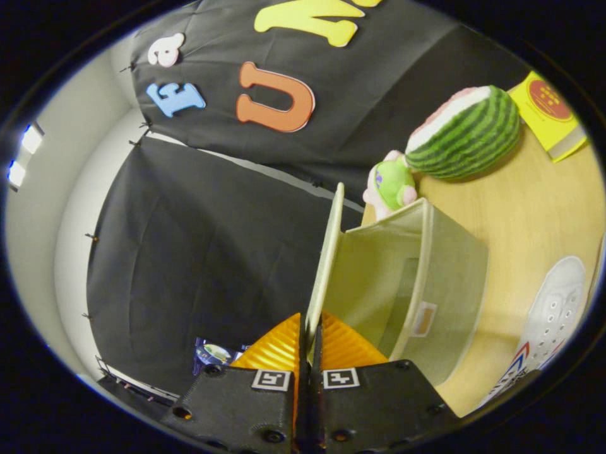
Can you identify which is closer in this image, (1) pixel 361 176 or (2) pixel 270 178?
(1) pixel 361 176

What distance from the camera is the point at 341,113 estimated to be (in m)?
0.530

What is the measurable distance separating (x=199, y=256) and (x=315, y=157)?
707 millimetres

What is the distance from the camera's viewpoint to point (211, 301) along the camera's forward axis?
818mm

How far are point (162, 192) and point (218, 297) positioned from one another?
0.659 metres

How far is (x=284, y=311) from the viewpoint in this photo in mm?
883

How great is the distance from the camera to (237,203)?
904 mm

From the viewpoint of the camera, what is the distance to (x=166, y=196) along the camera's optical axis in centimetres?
83.8

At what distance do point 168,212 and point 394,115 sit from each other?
1032 mm

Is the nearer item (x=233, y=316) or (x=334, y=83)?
(x=334, y=83)

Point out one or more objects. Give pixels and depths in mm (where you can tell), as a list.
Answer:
- box (442, 284)
- small tag (424, 318): 140 mm
- white shoe (552, 315)
- wooden worktop (531, 208)
- small plush toy (393, 186): 410 mm
- watermelon plush (466, 135)

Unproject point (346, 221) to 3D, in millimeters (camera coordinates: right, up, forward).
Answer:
(216, 35, 1005)

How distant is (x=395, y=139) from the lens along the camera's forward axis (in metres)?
0.542

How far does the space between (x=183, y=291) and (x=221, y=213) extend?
47.0 centimetres

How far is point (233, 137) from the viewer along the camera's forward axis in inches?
30.65

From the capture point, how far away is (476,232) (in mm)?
255

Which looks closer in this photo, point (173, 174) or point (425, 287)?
point (425, 287)

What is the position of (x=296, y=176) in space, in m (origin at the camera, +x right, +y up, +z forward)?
(-0.032, 0.267, 0.919)
